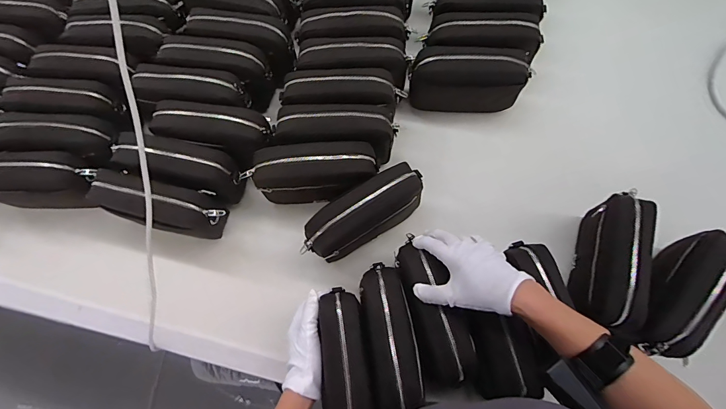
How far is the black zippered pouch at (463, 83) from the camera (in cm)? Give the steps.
Endpoints: (411, 72), (531, 77)
True span ~ 22.3 cm
Span in pixels = sqrt((531 - 411)**2 + (77 - 72)**2) = 120 px
Focal length ~ 370 px
Distance from the camera = focal length * true span / span in pixels = 370 * 22.3 / 120 = 68.8 cm
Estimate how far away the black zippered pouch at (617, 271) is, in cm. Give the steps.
Endpoints: (630, 190), (616, 331)
True span ~ 21.1 cm
Span in pixels = sqrt((630 - 616)**2 + (331 - 190)**2) = 142 px
Distance from the camera = focal length * true span / span in pixels = 370 * 21.1 / 142 = 55.0 cm
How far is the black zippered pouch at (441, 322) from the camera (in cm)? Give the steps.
Endpoints: (411, 233), (451, 386)
True span ~ 21.2 cm
Span in pixels = sqrt((451 - 411)**2 + (386 - 233)**2) = 158 px
Distance from the camera = focal length * true span / span in pixels = 370 * 21.2 / 158 = 49.6 cm
